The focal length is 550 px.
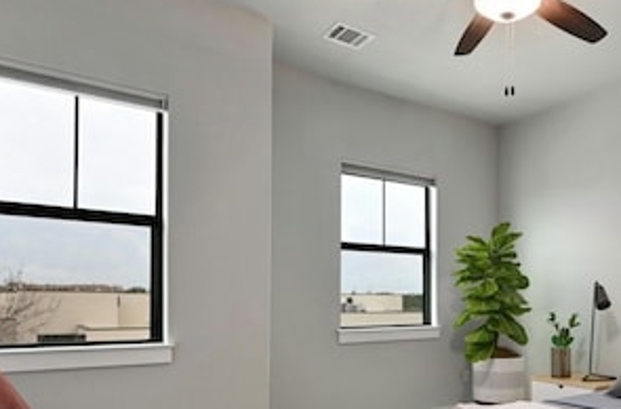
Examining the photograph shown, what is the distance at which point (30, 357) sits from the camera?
10.1 ft

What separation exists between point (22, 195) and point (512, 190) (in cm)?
385

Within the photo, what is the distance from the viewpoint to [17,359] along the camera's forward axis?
3073 millimetres

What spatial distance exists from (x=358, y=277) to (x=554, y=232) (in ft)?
5.88

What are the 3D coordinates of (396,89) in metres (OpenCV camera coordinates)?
(0.76, -0.94, 4.80)

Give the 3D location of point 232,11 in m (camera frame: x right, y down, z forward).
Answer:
(-0.40, -1.14, 3.83)

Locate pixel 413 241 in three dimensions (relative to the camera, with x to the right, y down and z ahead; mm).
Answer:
(956, 333, 4996)

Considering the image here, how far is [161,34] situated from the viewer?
3.65 meters

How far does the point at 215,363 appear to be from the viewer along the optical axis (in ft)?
11.4

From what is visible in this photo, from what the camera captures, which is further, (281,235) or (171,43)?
(281,235)

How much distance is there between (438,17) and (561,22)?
110 cm

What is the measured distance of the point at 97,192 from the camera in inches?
139

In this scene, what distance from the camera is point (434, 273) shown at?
4.94 metres

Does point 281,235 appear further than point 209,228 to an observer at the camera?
Yes

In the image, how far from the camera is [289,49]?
431 centimetres

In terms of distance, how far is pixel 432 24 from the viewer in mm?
3641

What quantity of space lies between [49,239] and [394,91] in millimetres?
2784

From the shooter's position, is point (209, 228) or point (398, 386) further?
point (398, 386)

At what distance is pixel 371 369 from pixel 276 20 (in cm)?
270

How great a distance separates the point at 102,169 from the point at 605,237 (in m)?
3.55

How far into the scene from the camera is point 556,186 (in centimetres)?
466
